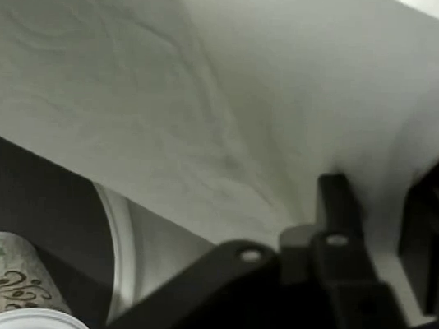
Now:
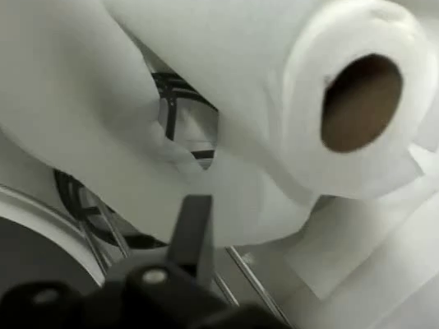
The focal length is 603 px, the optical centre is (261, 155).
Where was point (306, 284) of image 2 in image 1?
hidden
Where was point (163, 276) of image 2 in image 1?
on the gripper
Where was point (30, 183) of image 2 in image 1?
out of view
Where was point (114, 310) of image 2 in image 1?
on the gripper
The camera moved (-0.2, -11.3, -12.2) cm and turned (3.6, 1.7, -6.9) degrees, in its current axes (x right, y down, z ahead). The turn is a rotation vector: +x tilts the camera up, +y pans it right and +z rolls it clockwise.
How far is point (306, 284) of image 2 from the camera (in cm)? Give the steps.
In image 1: hidden, so can't triangulate
Depth by eye ≈ 66.4 cm
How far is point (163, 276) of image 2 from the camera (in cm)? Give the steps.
In image 1: it moves with the camera, so can't triangulate
Depth by eye ≈ 11.5 cm
